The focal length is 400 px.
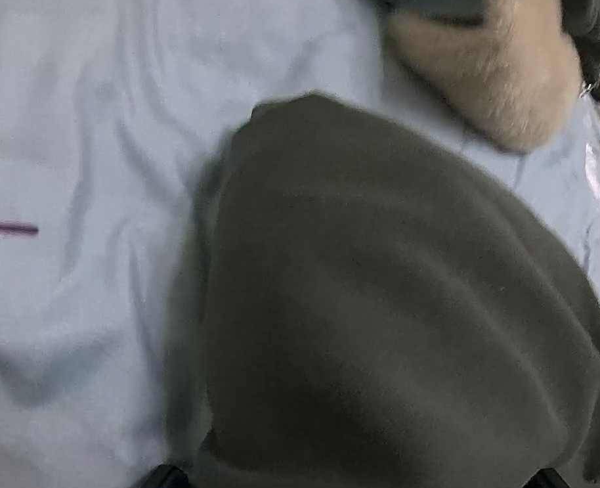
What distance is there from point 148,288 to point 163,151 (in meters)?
0.044

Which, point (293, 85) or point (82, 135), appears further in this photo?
point (293, 85)

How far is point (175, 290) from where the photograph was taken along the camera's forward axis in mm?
114

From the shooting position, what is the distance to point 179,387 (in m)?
0.107

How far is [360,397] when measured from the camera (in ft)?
0.229

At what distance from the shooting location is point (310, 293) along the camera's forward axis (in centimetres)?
8.2

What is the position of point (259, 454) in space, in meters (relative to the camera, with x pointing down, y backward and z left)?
(0.045, -0.079, 0.010)

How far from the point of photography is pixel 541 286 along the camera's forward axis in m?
0.091

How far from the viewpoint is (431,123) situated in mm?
205

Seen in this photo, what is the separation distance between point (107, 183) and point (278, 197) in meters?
0.054

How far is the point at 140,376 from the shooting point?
0.101 metres

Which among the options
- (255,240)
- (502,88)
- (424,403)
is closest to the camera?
(424,403)

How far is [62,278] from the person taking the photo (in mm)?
95

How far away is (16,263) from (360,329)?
0.089m

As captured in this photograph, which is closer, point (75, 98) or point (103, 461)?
point (103, 461)

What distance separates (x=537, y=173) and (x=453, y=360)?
0.919ft

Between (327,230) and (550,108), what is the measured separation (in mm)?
243

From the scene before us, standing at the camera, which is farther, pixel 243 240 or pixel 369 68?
pixel 369 68

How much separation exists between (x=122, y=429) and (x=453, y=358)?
3.44 inches

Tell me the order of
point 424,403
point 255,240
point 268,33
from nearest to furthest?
point 424,403, point 255,240, point 268,33

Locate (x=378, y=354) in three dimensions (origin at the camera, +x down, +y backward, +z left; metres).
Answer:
(0.021, -0.074, -0.015)

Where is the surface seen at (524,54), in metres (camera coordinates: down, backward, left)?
(-0.116, -0.187, -0.118)

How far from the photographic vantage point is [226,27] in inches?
5.80
